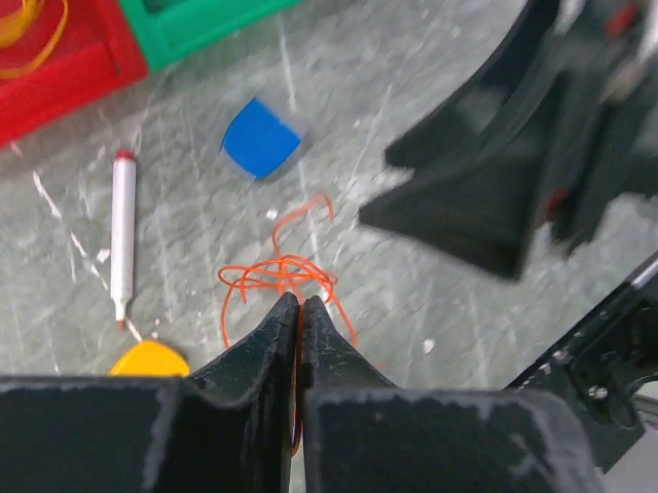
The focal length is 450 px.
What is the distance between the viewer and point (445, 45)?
37.4 centimetres

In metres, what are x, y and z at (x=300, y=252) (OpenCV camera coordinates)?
(-0.021, 0.004, 0.321)

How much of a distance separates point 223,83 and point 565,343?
0.362 meters

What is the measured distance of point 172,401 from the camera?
3.3 centimetres

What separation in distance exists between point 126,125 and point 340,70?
0.527 feet

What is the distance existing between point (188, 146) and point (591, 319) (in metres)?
0.382

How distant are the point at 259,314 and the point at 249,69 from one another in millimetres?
174

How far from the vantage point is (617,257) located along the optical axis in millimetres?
427

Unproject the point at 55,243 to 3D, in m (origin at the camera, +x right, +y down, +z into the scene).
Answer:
(-0.168, -0.002, 0.268)

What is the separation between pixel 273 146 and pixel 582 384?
1.100ft

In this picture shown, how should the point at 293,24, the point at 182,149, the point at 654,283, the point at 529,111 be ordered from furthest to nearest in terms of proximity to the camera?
the point at 654,283
the point at 293,24
the point at 182,149
the point at 529,111

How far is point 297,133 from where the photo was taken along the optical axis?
0.325 meters

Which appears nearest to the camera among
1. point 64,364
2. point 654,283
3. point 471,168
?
point 471,168

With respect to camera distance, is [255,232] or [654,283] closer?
[255,232]

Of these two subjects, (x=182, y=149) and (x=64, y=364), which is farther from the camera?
(x=182, y=149)

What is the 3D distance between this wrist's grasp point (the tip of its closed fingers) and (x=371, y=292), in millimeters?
194

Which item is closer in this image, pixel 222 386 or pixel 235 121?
pixel 222 386

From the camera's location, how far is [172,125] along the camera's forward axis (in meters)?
0.295

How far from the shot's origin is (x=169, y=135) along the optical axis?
29.4 cm

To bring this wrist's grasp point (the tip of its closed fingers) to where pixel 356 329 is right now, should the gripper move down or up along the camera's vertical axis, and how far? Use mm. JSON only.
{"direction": "down", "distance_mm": 43}

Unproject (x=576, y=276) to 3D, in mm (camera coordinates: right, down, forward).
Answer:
(227, 28, 409)

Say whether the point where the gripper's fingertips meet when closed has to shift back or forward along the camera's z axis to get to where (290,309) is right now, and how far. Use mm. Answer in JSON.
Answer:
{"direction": "back", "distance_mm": 26}

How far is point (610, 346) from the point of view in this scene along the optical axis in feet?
1.327

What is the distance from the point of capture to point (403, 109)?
357mm

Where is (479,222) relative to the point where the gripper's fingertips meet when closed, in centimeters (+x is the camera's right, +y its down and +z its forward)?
(7.2, -2.8, 3.7)

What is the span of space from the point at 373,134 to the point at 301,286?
0.429 ft

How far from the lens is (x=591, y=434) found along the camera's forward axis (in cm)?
39.8
